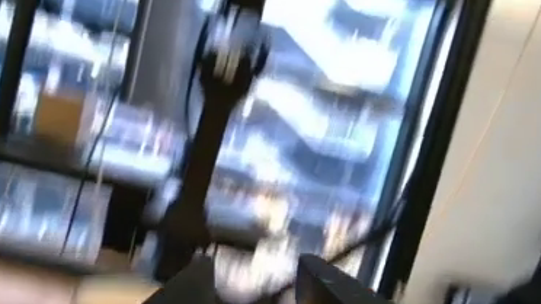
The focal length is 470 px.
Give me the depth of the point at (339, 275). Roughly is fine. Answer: 9 cm from the camera.
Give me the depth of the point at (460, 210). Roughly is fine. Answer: 330 cm from the camera.
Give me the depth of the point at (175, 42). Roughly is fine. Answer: 119 cm from the camera.
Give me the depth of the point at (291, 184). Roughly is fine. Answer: 317 cm from the camera.
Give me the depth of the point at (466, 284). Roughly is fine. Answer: 330 cm from the camera.
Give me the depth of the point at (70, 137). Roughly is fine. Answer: 111 cm from the camera.
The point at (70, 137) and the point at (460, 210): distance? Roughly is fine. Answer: I'd say 284 cm.
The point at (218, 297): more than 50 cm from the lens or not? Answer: yes
